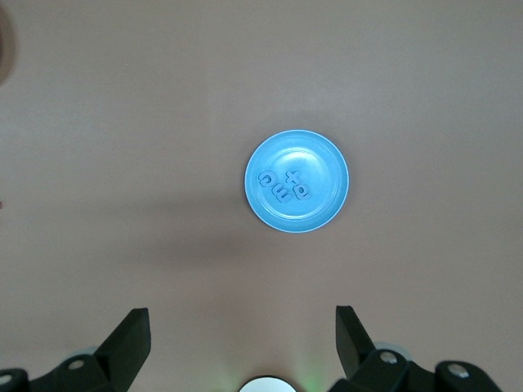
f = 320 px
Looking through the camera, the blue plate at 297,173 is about 61.5 cm away.
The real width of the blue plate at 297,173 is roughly 19.7 cm.
